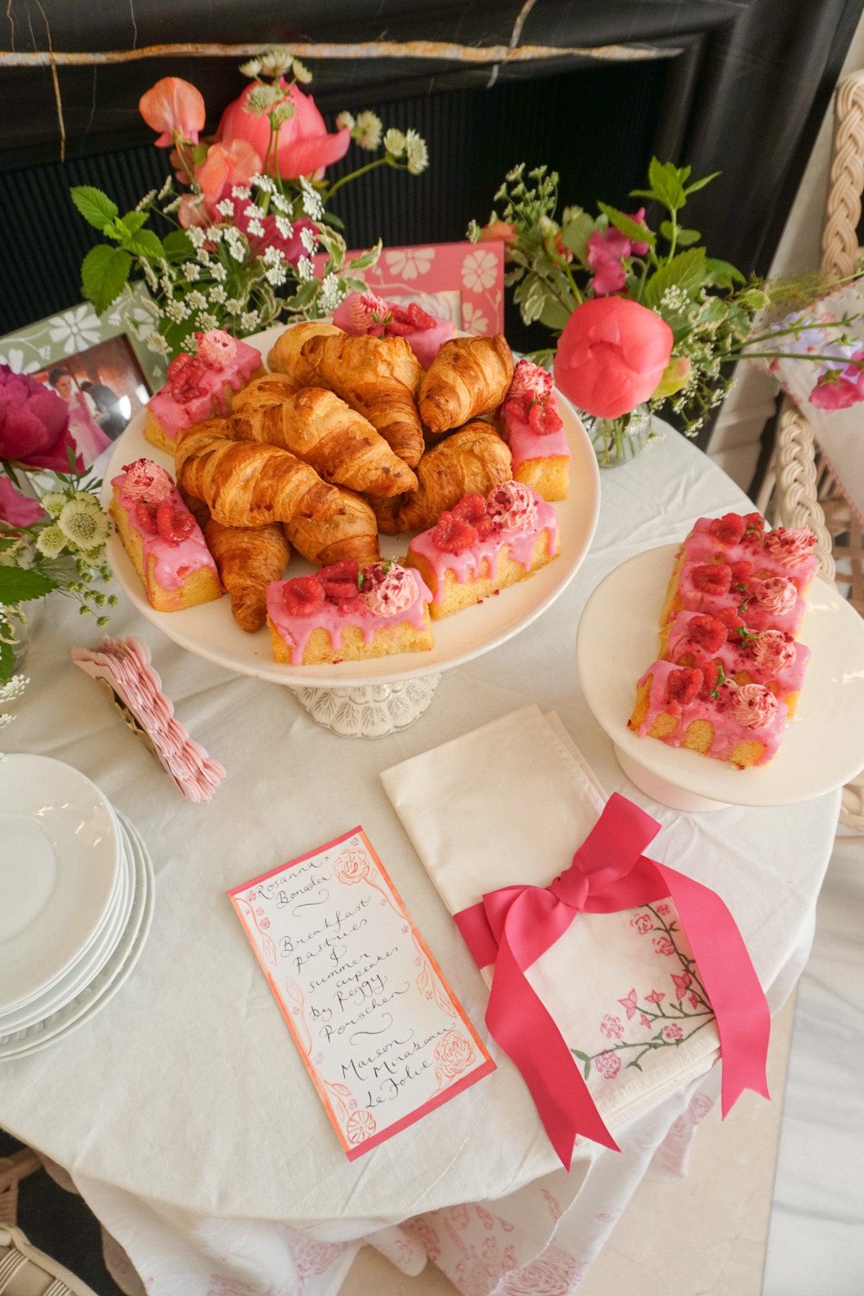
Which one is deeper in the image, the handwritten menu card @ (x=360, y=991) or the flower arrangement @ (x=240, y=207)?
The flower arrangement

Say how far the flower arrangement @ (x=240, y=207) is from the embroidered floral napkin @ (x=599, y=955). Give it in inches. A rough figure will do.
About 23 inches

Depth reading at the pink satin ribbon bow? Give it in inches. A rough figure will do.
About 23 inches

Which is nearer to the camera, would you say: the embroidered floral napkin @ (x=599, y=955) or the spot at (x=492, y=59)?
The embroidered floral napkin @ (x=599, y=955)

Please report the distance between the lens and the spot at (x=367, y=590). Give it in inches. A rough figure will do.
About 22 inches

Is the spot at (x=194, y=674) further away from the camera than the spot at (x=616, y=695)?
Yes

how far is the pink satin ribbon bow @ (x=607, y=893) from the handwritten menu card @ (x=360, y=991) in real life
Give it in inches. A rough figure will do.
About 7 inches

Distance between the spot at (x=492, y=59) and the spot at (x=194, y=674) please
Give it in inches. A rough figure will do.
About 24 inches

